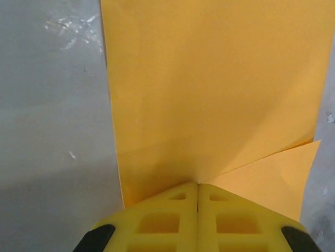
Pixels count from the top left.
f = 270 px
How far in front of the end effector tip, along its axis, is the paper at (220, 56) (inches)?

0.6

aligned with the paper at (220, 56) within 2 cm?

no

